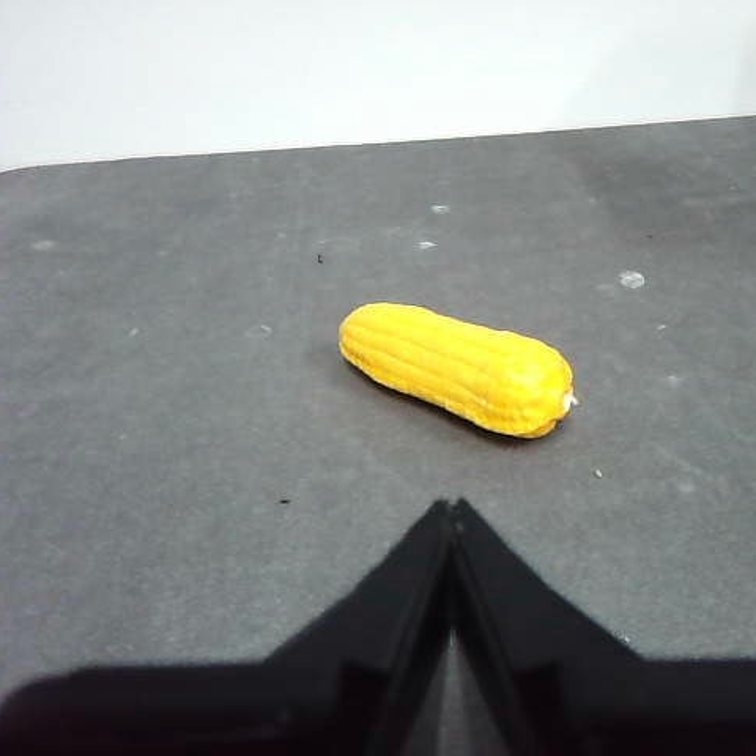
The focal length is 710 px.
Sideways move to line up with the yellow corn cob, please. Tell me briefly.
About 0.023m right, I think.
